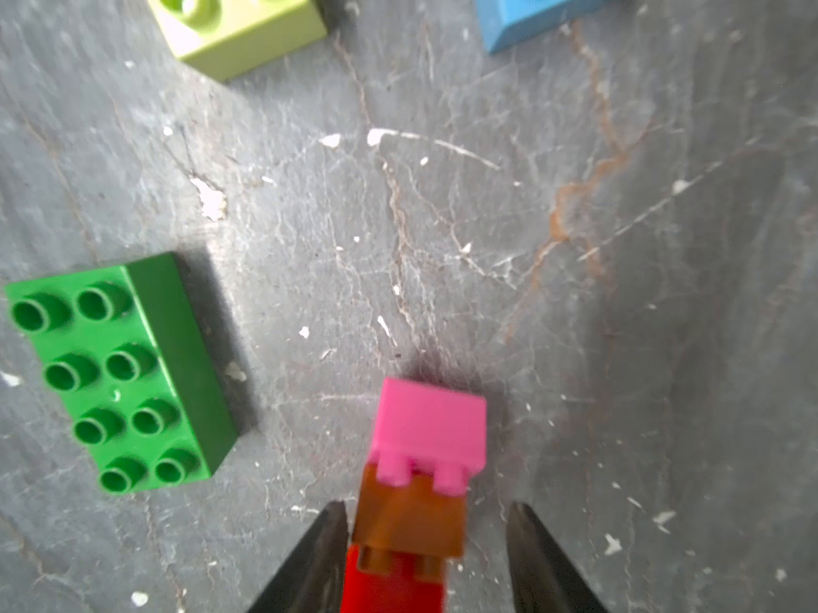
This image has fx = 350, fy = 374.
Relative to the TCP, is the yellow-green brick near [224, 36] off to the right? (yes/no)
no
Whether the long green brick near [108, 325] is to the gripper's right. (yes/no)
no
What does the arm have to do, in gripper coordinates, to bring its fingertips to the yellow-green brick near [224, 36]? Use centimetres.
4.5 cm left, 10.4 cm up and 3.0 cm forward
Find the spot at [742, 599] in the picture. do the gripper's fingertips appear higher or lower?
higher
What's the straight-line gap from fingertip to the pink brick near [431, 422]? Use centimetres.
approximately 2.3 cm
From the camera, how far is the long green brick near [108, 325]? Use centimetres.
approximately 9.4 cm
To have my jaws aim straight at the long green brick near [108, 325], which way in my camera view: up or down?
up
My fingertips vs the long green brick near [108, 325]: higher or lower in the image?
lower
